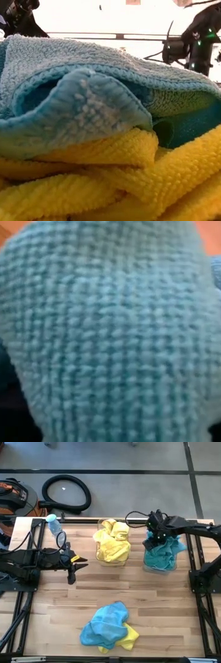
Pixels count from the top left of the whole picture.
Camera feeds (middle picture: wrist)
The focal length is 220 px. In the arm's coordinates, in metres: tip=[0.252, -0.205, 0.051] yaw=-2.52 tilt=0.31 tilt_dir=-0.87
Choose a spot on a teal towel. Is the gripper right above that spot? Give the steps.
Teal towel: pixel (116, 321)
Spot straight below the gripper: (106, 359)
Gap right in the picture ≈ -0.001 m
Gap up in the picture ≈ 0.022 m
Picture right, in the arm's axes = (cos(yaw), sin(yaw)) = (cos(-2.52), sin(-2.52)) = (-0.813, -0.582)
Picture up, in the arm's axes = (-sin(yaw), cos(yaw)) = (0.582, -0.813)
Move = gap right × picture right + gap up × picture up = -0.001 × (-0.813, -0.582) + 0.022 × (0.582, -0.813) = (0.014, -0.017) m
Target = tip + move = (0.252, -0.205) + (0.014, -0.017) = (0.266, -0.222) m
Distance to move = √(0.014² + (-0.017)²) = 0.022 m
Lined up (within 0.02 m)? 0.022 ≥ 0.02, so no
